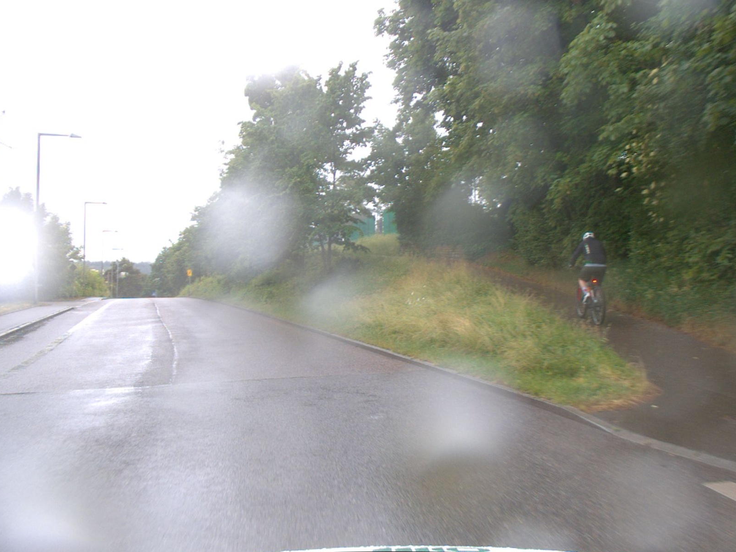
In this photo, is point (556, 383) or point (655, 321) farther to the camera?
point (655, 321)

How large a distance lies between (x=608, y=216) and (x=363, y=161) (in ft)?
52.1

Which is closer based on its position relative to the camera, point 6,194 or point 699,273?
point 699,273

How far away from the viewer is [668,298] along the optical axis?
13.8 m

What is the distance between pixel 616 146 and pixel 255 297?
24097 millimetres

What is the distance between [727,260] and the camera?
41.2 ft

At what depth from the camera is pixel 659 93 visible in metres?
11.9

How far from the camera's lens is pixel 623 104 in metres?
14.7

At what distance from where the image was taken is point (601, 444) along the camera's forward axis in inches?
250

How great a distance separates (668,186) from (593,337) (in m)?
5.35

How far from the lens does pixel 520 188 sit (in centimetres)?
2245

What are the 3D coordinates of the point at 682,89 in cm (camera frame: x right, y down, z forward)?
(503, -285, 1172)

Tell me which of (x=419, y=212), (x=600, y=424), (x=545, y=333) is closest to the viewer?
(x=600, y=424)

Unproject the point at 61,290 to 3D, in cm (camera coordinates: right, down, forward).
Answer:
(-2304, 108, 5680)

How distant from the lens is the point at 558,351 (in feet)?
31.7

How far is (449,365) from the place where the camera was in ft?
36.5

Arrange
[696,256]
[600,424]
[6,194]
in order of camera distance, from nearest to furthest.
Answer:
[600,424] < [696,256] < [6,194]

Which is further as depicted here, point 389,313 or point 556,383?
point 389,313

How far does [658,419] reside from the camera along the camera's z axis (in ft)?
23.2

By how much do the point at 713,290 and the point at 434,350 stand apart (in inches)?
195

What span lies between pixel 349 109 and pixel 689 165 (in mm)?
18611

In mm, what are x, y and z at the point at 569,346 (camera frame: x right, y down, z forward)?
(2633, 873, 9647)

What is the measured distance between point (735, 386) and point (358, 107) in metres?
26.0
